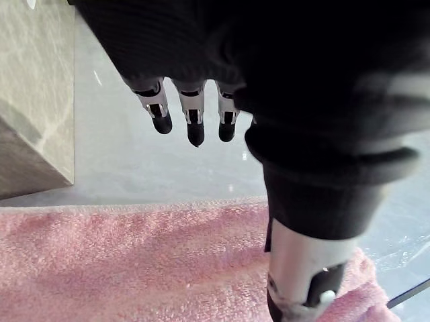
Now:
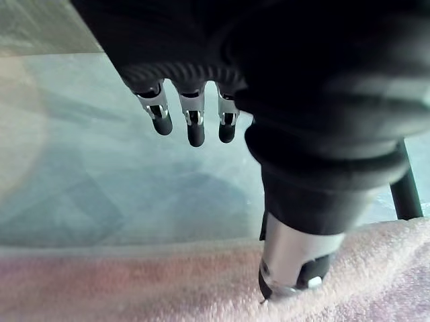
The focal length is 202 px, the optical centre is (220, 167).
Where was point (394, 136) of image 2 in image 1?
on the gripper
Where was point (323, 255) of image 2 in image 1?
on the gripper
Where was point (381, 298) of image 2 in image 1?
out of view
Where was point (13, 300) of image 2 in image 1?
out of view
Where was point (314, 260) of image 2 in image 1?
on the gripper
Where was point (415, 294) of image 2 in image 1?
out of view
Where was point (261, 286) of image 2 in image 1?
on the gripper
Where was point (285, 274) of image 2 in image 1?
on the gripper
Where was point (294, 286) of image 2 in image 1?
on the gripper
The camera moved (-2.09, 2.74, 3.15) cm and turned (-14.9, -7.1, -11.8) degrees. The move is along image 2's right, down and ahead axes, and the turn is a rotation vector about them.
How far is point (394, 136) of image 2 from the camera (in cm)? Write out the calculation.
Match in image 1: it moves with the camera, so can't triangulate
Depth by eye ≈ 5.9 cm
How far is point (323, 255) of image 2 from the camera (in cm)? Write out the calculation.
Match in image 1: it moves with the camera, so can't triangulate
Depth by eye ≈ 7.5 cm
